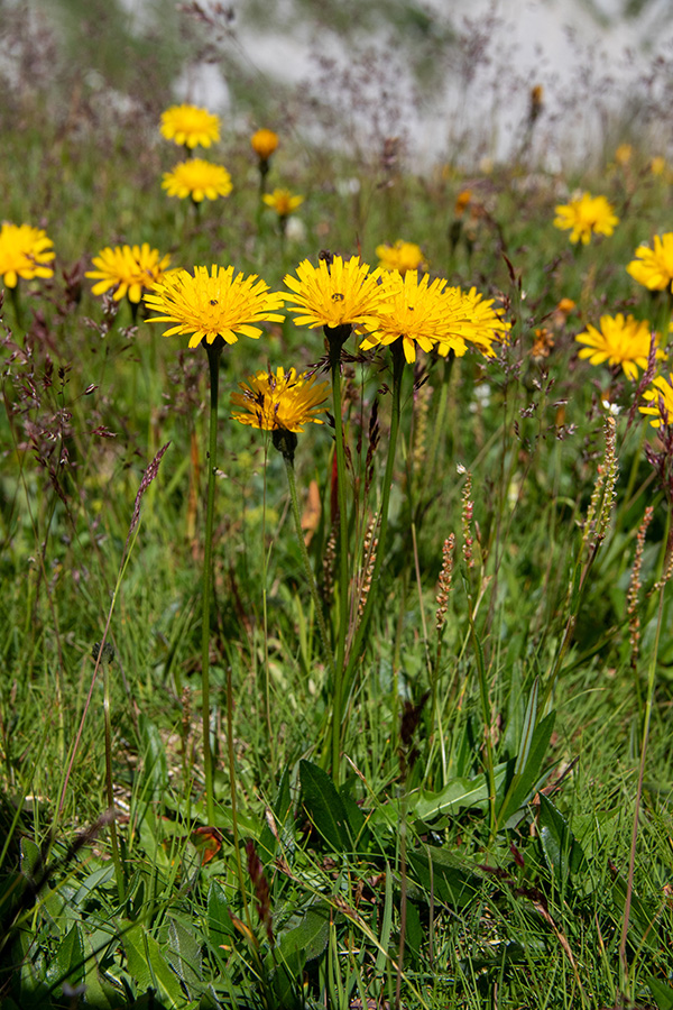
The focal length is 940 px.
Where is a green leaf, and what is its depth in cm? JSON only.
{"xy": [529, 769], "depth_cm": 26.8}
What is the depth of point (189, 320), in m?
0.23
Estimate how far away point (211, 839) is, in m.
0.27
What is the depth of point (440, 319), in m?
0.24
